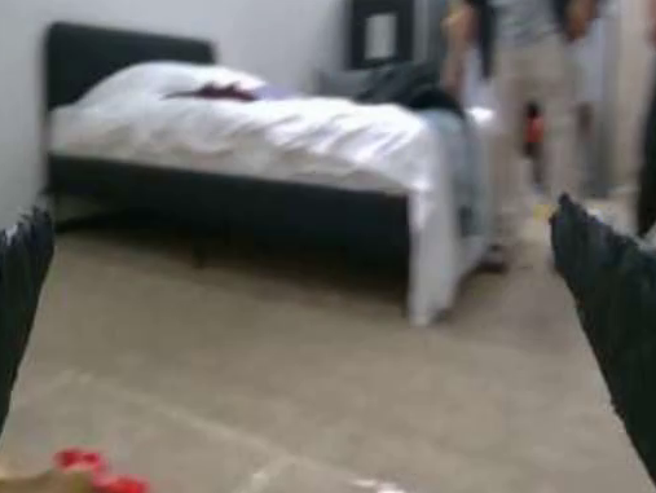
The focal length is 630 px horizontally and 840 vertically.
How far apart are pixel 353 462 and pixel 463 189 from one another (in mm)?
1267

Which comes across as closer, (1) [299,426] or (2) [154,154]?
(1) [299,426]

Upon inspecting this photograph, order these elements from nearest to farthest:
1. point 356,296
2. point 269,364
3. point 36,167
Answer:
point 269,364, point 356,296, point 36,167

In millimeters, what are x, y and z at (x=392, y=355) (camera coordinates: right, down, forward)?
(191, 248, 1977)

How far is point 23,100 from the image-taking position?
9.706 feet

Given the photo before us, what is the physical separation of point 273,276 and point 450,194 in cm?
79.7

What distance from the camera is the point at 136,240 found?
10.449ft

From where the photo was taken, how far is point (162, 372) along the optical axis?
1.74 m

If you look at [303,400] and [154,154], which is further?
[154,154]

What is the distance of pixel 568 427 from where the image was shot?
1.62 meters

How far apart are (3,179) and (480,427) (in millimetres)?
2400

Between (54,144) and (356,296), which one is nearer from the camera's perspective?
(356,296)

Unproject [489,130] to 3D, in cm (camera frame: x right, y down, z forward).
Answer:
(72.2, -40.1, 296.6)

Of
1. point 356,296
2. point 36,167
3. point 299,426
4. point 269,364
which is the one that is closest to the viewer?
point 299,426

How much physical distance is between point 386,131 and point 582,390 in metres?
0.93

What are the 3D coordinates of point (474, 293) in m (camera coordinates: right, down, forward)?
(0.581, 0.139, 2.646)

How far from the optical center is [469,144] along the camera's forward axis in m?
2.49

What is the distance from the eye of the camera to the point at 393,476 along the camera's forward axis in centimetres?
134.5

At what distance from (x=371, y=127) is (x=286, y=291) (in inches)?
23.02

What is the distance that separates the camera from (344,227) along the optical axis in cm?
242.7

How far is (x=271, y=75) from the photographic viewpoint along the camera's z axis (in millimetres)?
4967

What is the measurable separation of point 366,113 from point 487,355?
81.3cm

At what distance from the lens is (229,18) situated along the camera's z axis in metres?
4.43
